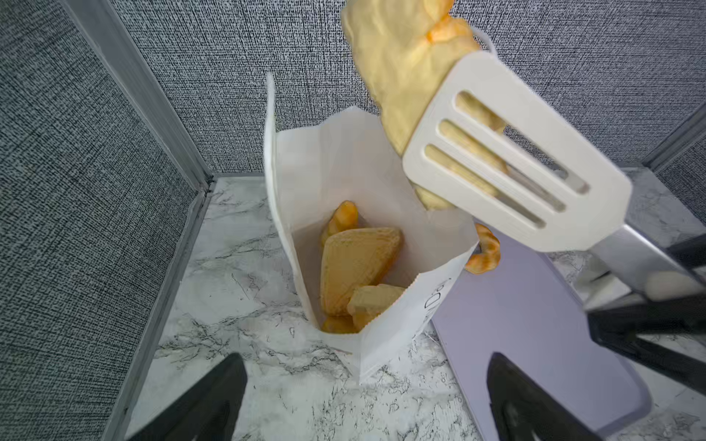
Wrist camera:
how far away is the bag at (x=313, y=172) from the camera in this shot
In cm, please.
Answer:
The camera is 30.5 cm from the bag at (x=313, y=172).
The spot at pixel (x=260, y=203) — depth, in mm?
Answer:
548 mm or so.
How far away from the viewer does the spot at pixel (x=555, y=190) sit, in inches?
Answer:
I'd say 3.8 in.
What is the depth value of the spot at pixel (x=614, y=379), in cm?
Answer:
About 37.6 cm from the camera.
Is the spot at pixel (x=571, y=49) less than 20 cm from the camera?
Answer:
No.
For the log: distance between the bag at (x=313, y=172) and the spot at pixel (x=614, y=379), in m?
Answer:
Best guess: 0.533 m.
